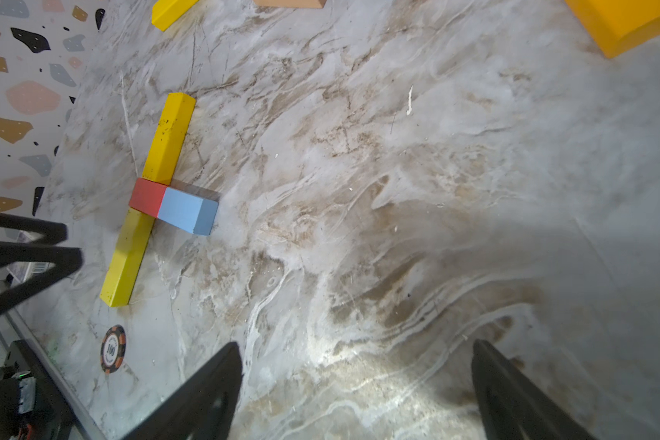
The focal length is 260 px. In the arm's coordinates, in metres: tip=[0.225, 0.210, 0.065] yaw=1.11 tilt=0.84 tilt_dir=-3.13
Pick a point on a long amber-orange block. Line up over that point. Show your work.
Long amber-orange block: at (625, 12)
Where the gripper would land: (403, 332)
Error right in the image ≈ 0.109 m
Error up in the image ≈ 0.130 m
Image right, in the arm's axes = (cos(yaw), sin(yaw)) = (cos(1.11), sin(1.11)) = (0.445, 0.896)
Image up, in the arm's axes = (-sin(yaw), cos(yaw)) = (-0.896, 0.445)
Move = error right × image right + error up × image up = 0.109 × (0.445, 0.896) + 0.130 × (-0.896, 0.445) = (-0.068, 0.156) m
New position = tip + move = (0.225, 0.210) + (-0.068, 0.156) = (0.157, 0.366) m
Distance to move = √((-0.068)² + 0.156²) = 0.170 m
Lined up before the move (within 0.02 m)? 0.170 ≥ 0.02, so no
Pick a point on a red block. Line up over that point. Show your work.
Red block: at (147, 197)
Where the gripper would land: (403, 332)
Error right in the image ≈ -0.247 m
Error up in the image ≈ 0.097 m
Image right, in the arm's axes = (cos(yaw), sin(yaw)) = (cos(1.11), sin(1.11)) = (0.445, 0.896)
Image up, in the arm's axes = (-sin(yaw), cos(yaw)) = (-0.896, 0.445)
Move = error right × image right + error up × image up = -0.247 × (0.445, 0.896) + 0.097 × (-0.896, 0.445) = (-0.197, -0.178) m
New position = tip + move = (0.225, 0.210) + (-0.197, -0.178) = (0.028, 0.032) m
Distance to move = √((-0.197)² + (-0.178)²) = 0.266 m
Lined up before the move (within 0.02 m)? 0.266 ≥ 0.02, so no
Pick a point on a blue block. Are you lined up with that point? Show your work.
Blue block: at (188, 212)
Where the gripper would land: (403, 332)
Error right in the image ≈ -0.179 m
Error up in the image ≈ 0.077 m
Image right, in the arm's axes = (cos(yaw), sin(yaw)) = (cos(1.11), sin(1.11)) = (0.445, 0.896)
Image up, in the arm's axes = (-sin(yaw), cos(yaw)) = (-0.896, 0.445)
Move = error right × image right + error up × image up = -0.179 × (0.445, 0.896) + 0.077 × (-0.896, 0.445) = (-0.149, -0.126) m
New position = tip + move = (0.225, 0.210) + (-0.149, -0.126) = (0.076, 0.084) m
Distance to move = √((-0.149)² + (-0.126)²) = 0.195 m
Lined up (within 0.02 m)? 0.195 ≥ 0.02, so no
